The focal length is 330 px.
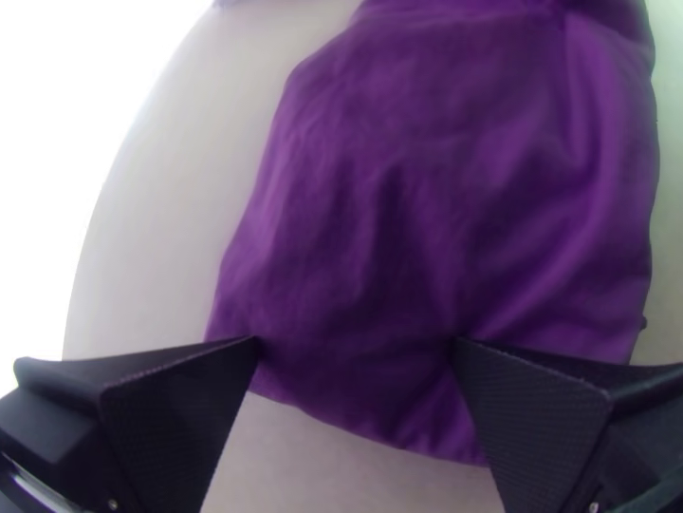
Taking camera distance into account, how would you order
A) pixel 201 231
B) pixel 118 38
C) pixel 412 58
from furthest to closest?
pixel 118 38 > pixel 201 231 > pixel 412 58

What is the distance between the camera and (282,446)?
0.15 meters

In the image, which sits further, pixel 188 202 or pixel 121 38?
pixel 121 38

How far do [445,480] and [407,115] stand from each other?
0.16 meters

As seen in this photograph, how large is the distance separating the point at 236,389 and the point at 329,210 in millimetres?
64

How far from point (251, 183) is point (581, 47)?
0.651 ft

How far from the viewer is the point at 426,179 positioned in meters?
0.10

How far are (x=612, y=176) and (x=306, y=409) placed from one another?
0.14 metres

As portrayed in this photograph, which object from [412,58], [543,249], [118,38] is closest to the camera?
[543,249]

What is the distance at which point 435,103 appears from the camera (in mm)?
103

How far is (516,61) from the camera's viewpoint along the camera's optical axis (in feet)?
0.33

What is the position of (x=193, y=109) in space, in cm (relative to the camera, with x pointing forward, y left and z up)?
(25.2, 13.3, 13.1)

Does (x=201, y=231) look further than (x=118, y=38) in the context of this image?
No

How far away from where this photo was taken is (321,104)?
0.377ft

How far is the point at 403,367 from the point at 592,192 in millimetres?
87

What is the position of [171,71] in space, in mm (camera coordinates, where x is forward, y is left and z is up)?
(296, 197, 212)

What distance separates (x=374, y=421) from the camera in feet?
0.35

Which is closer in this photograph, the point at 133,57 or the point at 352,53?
the point at 352,53

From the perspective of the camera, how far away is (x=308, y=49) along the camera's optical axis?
219 millimetres

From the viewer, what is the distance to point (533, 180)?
89 mm

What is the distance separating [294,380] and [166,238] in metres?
0.17

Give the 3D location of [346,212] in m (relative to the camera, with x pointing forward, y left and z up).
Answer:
(0.103, -0.002, 0.014)

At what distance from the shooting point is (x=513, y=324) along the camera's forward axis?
0.303 feet
